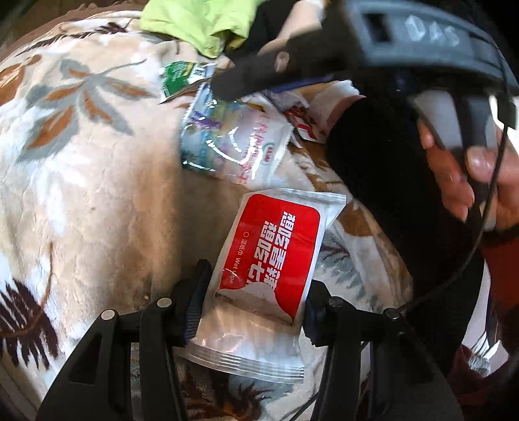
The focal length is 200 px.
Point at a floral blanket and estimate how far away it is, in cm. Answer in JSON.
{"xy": [105, 221], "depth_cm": 9.9}
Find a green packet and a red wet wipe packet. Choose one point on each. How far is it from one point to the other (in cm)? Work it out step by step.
Green packet: at (181, 76), depth ≈ 13.7 cm
Red wet wipe packet: at (267, 265), depth ≈ 8.7 cm
Gap in the image plane ≈ 15.8 cm
Depth gap = 13.7 - 8.7 = 5.0 cm
Straight-line distance = √(gap in the image plane² + depth gap²) = √(15.8² + 5.0²) = 16.6 cm
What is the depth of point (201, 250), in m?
0.123
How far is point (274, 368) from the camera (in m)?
0.068
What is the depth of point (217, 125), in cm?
13.8
